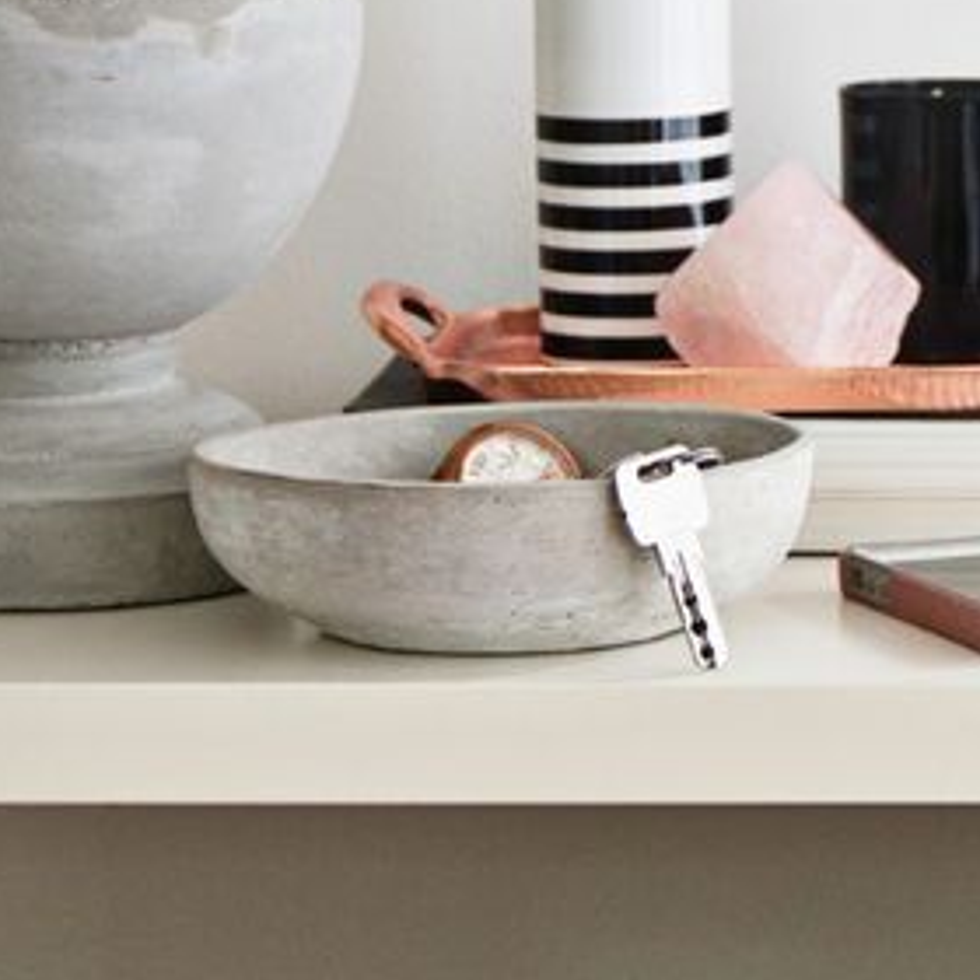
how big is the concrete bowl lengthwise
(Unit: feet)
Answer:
Approx. 0.6 feet
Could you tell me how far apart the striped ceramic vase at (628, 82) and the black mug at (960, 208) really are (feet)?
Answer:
Approx. 0.4 feet
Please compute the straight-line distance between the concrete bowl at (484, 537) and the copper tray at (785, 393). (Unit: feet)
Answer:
Approx. 0.6 feet
